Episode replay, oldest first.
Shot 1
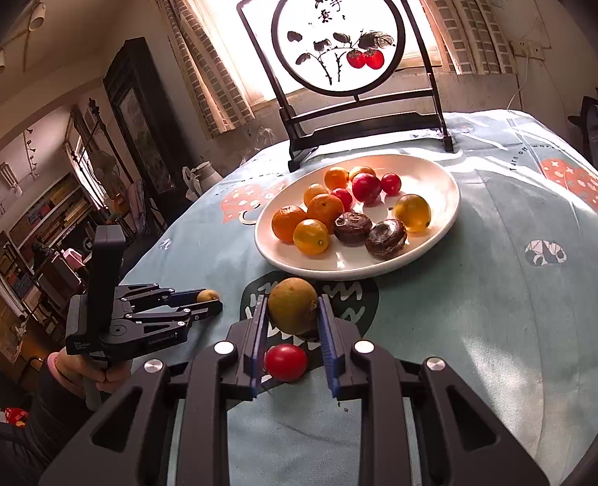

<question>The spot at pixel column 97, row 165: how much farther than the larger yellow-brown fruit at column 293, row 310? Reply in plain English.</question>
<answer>1.496 meters behind.</answer>
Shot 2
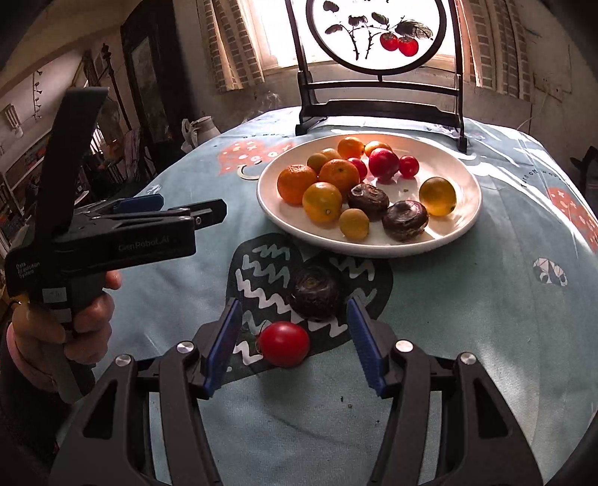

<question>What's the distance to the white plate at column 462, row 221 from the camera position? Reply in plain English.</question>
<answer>I'd estimate 0.164 meters.</answer>
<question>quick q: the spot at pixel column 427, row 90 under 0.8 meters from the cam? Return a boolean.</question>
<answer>true</answer>
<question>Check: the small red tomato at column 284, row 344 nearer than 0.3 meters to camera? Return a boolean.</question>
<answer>true</answer>
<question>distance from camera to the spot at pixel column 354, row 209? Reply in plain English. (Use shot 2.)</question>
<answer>Somewhere near 0.193 meters.</answer>
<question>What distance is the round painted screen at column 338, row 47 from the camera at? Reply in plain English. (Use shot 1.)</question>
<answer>It's 0.364 meters away.</answer>
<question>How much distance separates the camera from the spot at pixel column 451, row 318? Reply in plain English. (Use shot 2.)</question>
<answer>Around 0.132 meters.</answer>
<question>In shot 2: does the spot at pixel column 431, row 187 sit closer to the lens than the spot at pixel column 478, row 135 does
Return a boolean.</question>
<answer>true</answer>
